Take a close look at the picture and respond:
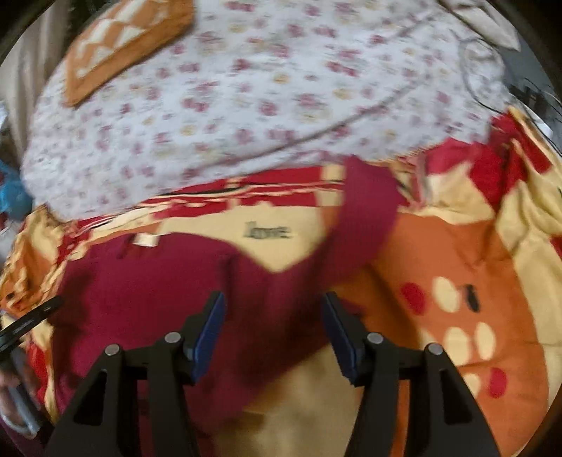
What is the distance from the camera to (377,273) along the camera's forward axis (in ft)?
0.593

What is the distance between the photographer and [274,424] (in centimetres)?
12.1

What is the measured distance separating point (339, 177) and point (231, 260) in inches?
7.86

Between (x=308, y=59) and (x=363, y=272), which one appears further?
(x=308, y=59)

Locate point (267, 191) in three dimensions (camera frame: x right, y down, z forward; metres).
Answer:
(-0.006, -0.072, 0.313)

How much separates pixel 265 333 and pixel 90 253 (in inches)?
14.60

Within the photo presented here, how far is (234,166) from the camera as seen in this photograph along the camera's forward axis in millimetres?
340

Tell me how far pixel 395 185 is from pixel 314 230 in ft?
0.433

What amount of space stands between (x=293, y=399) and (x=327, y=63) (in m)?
0.436

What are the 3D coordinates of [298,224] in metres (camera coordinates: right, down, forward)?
(0.031, -0.018, 0.252)

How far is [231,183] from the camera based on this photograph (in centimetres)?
33.6

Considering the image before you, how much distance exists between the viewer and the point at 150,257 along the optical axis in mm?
262

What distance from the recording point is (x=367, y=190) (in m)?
0.232

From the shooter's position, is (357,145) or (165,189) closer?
(357,145)

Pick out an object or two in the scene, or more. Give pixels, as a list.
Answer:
- orange cushion (126, 42)

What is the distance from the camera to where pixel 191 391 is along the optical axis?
0.456 feet

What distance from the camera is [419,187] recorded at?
9.01 inches
